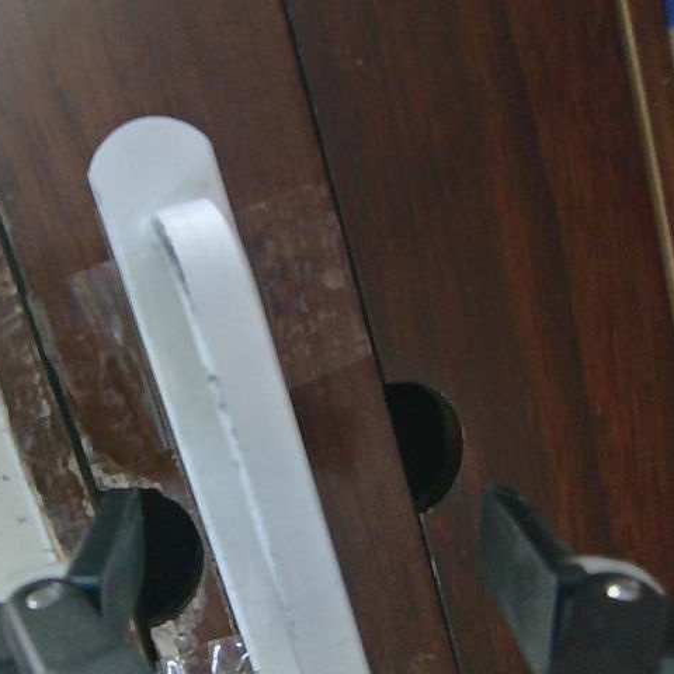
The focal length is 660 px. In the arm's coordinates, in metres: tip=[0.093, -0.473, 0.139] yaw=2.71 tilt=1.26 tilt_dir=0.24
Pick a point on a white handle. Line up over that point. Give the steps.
White handle: pixel (155, 176)
Going straight down, the gripper lands at: (308, 493)
Gap right in the picture: about -0.061 m
Gap up in the picture: about 0.057 m
Picture right, in the arm's axes = (cos(yaw), sin(yaw)) = (cos(2.71), sin(2.71)) = (-0.908, 0.418)
Picture up, in the arm's axes = (-sin(yaw), cos(yaw)) = (-0.418, -0.908)
Move = gap right * picture right + gap up * picture up = -0.061 * (-0.908, 0.418) + 0.057 * (-0.418, -0.908) = (0.032, -0.077) m
Target = tip + move = (0.093, -0.473) + (0.032, -0.077) = (0.125, -0.550) m
Distance to move = sqrt(0.032^2 + (-0.077)^2) = 0.083 m
Lined up before moving (within 0.02 m)? 0.083 >= 0.02, so no
